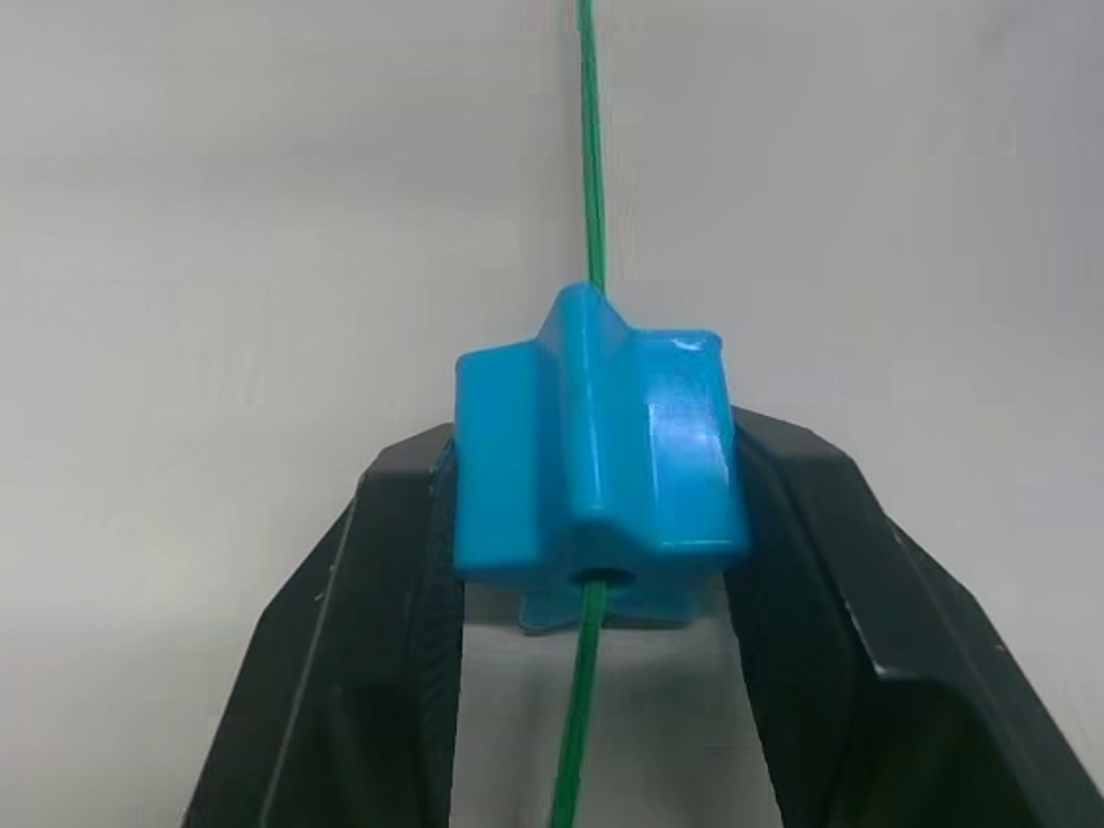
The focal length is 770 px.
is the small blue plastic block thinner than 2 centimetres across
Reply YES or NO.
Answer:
NO
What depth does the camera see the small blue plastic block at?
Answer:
8 centimetres
